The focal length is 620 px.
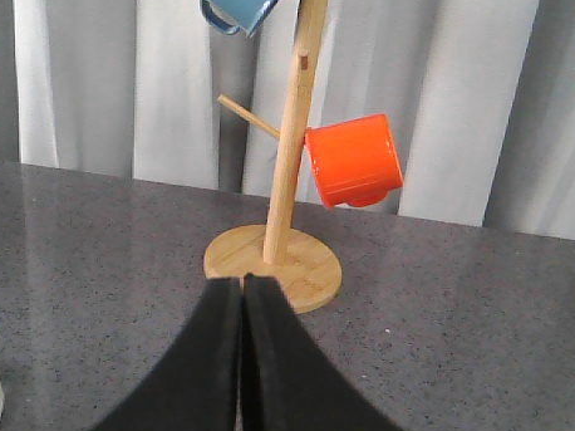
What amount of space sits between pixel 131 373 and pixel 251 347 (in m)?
0.398

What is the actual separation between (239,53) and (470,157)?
0.896ft

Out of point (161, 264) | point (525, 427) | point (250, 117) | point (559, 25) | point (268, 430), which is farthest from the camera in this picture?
point (559, 25)

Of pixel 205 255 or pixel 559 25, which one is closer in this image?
pixel 205 255

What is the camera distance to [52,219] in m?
0.618

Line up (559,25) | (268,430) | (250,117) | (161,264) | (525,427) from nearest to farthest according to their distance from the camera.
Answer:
(268,430)
(525,427)
(250,117)
(161,264)
(559,25)

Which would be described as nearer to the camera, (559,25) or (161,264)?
(161,264)

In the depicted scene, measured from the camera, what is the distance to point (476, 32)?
1.998 feet

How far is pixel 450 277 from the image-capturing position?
0.629 metres

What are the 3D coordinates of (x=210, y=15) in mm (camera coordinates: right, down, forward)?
(-64, -167, 505)

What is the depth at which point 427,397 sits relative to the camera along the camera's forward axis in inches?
19.09

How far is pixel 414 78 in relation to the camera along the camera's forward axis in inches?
26.09

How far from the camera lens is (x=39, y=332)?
480mm

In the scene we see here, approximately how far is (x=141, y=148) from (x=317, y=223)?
0.726ft

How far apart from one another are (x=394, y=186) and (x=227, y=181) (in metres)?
0.261

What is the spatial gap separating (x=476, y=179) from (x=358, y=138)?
23.7 centimetres

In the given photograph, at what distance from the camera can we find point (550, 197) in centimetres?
70.8

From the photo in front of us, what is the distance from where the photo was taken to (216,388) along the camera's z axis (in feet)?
0.254

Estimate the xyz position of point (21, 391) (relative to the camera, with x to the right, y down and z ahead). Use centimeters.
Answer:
(-18.5, 12.2, 42.9)

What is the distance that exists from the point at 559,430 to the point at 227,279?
1.453ft

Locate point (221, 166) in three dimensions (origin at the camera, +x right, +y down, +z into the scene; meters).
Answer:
(-0.077, -0.057, 0.720)

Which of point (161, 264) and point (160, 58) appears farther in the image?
point (160, 58)

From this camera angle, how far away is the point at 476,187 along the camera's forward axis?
699mm
